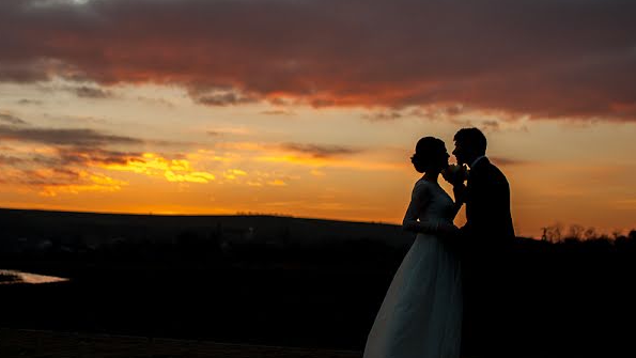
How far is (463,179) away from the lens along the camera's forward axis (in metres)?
8.73

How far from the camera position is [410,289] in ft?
28.5

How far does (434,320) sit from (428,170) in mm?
1404

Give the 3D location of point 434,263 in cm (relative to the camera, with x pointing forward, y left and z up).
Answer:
(871, -110, -80)

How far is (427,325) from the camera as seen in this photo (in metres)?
8.59

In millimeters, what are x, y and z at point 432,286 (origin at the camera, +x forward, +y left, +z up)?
(8731, -1080, -1020)

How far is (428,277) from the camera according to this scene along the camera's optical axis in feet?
28.5

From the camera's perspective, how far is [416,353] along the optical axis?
852 cm

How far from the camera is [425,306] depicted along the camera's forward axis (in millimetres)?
8647

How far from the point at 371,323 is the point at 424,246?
19.9 metres

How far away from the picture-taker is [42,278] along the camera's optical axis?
62648mm

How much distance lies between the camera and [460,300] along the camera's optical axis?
8.77 metres

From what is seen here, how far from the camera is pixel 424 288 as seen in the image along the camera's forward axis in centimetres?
869

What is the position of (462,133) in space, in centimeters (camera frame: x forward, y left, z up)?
(843, -132, 42)
